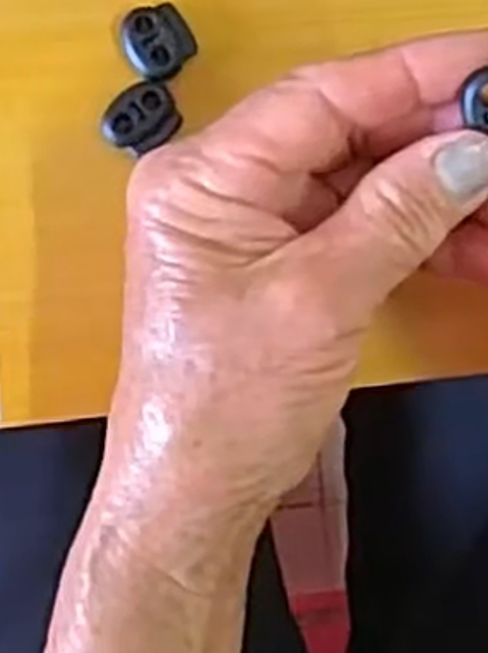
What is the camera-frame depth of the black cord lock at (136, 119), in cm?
34.6
